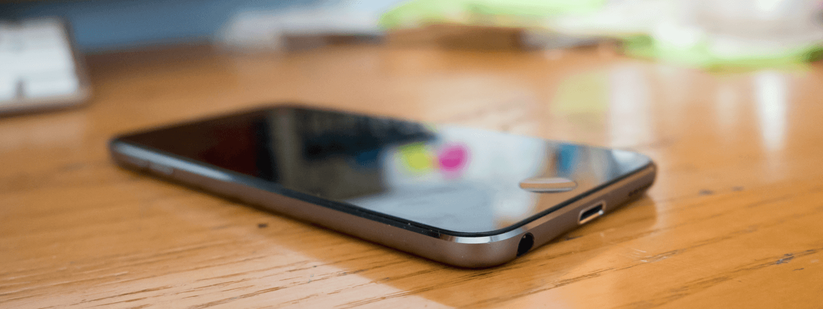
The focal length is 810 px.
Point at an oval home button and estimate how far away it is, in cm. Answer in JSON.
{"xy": [548, 185], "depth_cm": 15.4}
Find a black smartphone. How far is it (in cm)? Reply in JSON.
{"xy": [398, 179], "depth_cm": 16.7}
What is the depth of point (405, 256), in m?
0.14
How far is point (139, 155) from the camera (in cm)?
19.8
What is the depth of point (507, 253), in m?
0.14
